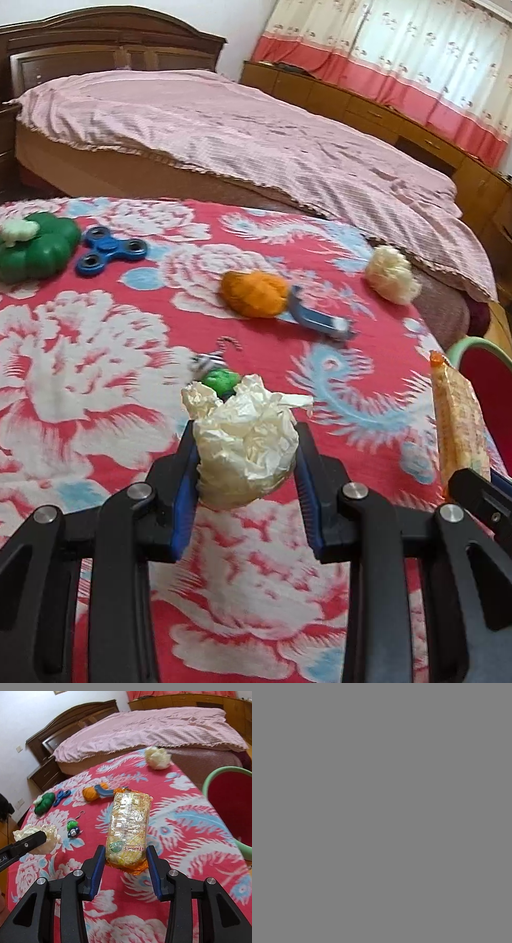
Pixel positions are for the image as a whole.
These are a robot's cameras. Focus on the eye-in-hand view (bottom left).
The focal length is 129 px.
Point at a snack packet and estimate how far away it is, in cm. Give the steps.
Location: (128, 827)
Edges: (108, 830), (146, 832)
Span in pixels = √((146 - 108)² + (832 - 830)²) = 38 px
True span ≈ 3.8 cm
Depth = focal length × true span / span in pixels = 129 × 3.8 / 38 = 12.9 cm
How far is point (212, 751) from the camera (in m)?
0.449
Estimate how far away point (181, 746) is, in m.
0.532
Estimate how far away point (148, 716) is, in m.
1.206
